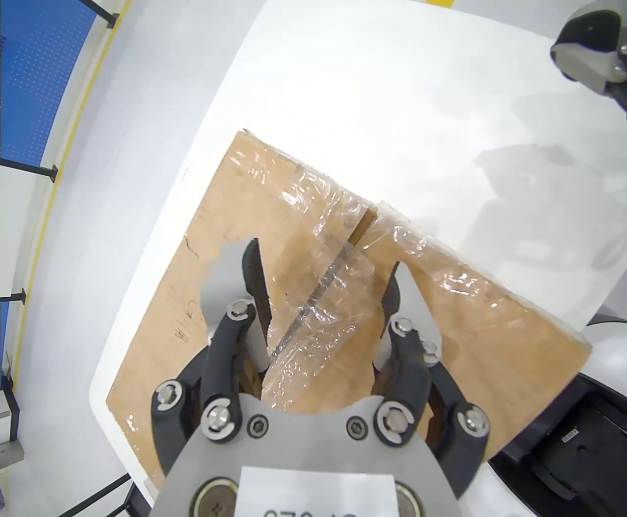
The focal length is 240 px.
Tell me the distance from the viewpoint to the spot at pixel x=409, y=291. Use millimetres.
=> About 105 mm.
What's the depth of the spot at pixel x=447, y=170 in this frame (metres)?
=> About 0.261 m.
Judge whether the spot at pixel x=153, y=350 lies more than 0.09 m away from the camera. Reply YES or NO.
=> YES.
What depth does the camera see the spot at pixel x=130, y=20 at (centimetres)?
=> About 161.2 cm.
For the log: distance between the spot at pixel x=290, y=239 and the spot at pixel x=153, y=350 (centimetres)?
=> About 16.8 cm.
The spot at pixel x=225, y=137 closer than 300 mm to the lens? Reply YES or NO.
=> NO.
